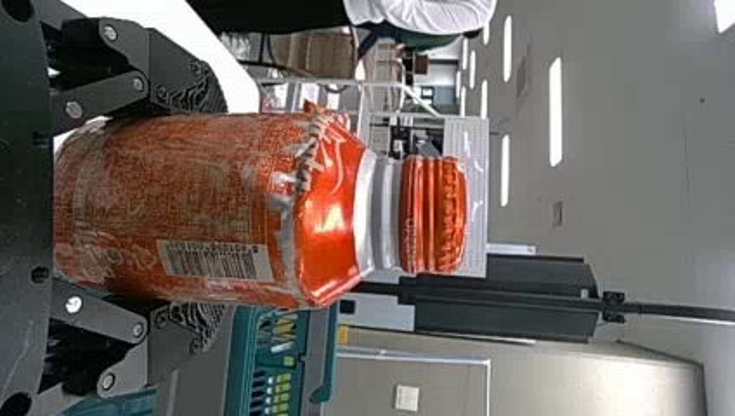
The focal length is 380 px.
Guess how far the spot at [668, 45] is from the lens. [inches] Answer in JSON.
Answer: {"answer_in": 98.8}
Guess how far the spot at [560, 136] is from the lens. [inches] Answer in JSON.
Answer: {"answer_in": 164.6}
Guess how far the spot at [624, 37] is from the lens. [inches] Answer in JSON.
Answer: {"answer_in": 120.9}
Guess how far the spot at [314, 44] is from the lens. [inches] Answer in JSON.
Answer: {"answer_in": 93.1}
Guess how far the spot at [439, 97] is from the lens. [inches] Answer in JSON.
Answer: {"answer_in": 335.6}
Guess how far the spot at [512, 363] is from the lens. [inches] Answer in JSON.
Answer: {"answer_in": 83.0}
